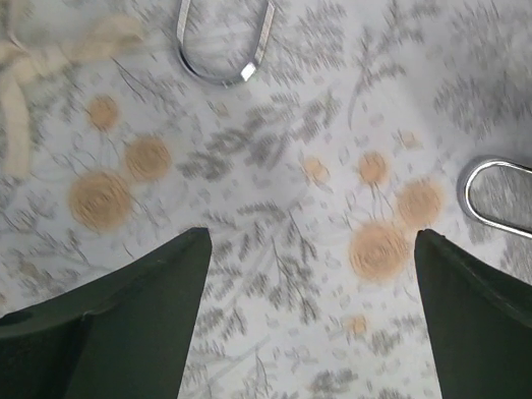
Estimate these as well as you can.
Question: Looking down from my wrist, is the cream drawstring off to my left?
(A) No
(B) Yes
Answer: (B)

Question: Along the approach vector, what's the offset from the TCP to the cream drawstring?
(A) 0.145 m
(B) 0.087 m
Answer: (A)

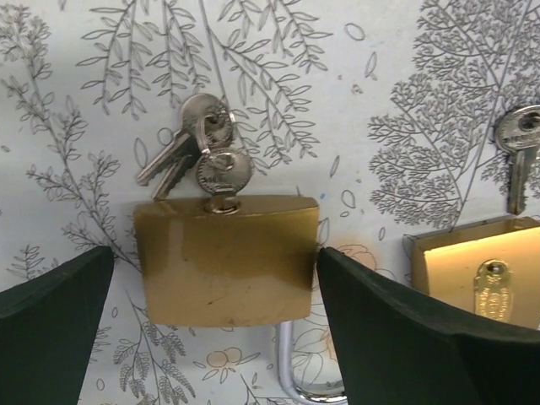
Question: Looking down from my wrist, is the small brass padlock at 480,265 off to my left?
(A) No
(B) Yes
Answer: (A)

Question: Along the approach vector, what's the offset from the TCP to the key at 522,137?
(A) 0.035 m
(B) 0.022 m
(C) 0.087 m
(D) 0.055 m
Answer: (B)

